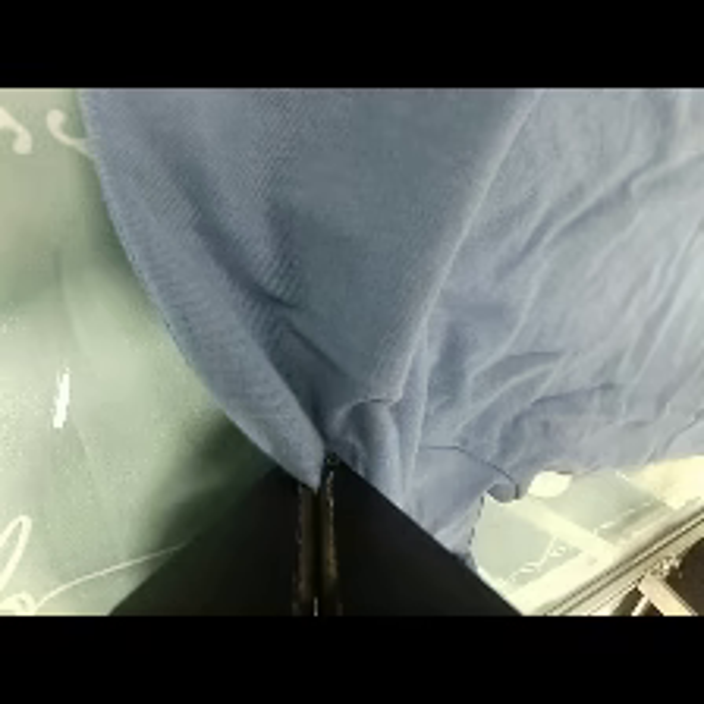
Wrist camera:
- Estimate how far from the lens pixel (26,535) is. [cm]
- The depth is 17.5 cm.
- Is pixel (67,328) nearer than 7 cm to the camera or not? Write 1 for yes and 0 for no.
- 0
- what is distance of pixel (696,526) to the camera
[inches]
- 27.3 in from the camera.
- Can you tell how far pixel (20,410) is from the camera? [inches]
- Somewhere near 6.2 in.
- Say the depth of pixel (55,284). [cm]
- I'd say 14.7 cm.
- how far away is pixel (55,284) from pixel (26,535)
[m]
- It's about 0.064 m.
